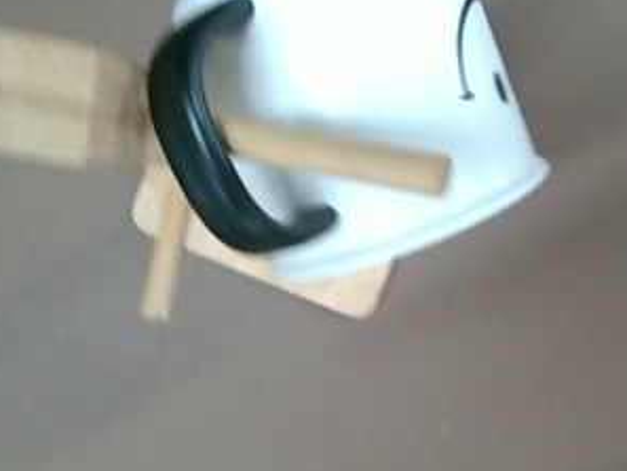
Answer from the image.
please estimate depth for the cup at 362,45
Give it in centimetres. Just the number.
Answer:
20.7
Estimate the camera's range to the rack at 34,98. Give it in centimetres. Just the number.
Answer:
18.5
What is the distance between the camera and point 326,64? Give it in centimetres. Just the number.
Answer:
20.8
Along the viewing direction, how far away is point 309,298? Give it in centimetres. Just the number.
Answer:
52.1
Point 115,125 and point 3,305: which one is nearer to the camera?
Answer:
point 115,125
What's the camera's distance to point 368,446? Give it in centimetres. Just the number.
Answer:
52.5
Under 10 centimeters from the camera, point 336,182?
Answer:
no
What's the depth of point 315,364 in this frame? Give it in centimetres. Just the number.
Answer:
52.7
